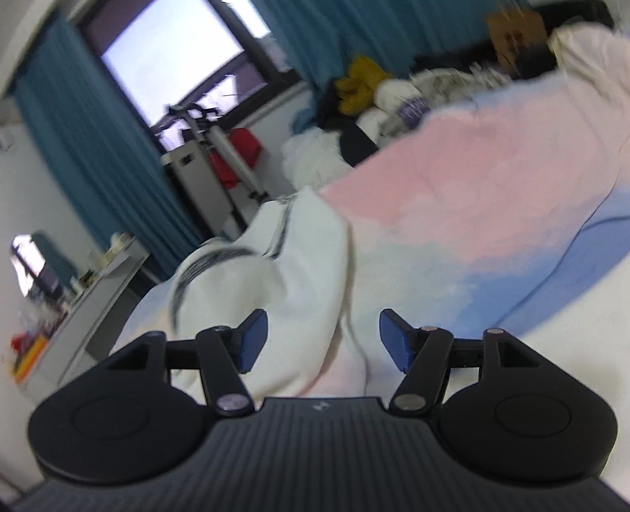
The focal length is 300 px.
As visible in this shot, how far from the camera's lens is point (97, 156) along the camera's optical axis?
4.975ft

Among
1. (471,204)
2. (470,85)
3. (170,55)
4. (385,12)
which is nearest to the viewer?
(471,204)

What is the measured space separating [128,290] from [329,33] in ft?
6.80

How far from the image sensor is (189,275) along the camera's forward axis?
332mm

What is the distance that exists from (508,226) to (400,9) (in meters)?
1.49

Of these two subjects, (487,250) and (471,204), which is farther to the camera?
(471,204)

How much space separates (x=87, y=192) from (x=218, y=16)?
56.87 inches

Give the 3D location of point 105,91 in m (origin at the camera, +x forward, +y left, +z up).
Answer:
(1.309, 1.292, 0.985)

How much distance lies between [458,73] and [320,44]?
2.248ft

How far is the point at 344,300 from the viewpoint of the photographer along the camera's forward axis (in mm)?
344

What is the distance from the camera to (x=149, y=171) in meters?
1.58

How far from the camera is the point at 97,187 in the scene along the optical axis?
164.3 centimetres

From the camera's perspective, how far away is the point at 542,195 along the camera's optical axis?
0.831ft

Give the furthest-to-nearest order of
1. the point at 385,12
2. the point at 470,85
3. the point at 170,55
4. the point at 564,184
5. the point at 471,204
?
the point at 170,55 → the point at 385,12 → the point at 470,85 → the point at 471,204 → the point at 564,184

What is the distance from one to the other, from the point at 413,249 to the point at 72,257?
6.944 ft

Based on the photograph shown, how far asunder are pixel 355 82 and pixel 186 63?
1146 mm

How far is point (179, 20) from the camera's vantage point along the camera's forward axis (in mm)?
1292

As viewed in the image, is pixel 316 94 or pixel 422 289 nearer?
pixel 422 289

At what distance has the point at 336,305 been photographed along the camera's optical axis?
12.77 inches

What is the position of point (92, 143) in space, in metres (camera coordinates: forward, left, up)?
(1.469, 1.453, 0.711)

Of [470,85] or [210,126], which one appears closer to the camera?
[470,85]

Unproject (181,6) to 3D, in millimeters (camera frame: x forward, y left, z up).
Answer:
(1240, 839, 1513)

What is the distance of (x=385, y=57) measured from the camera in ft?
4.10
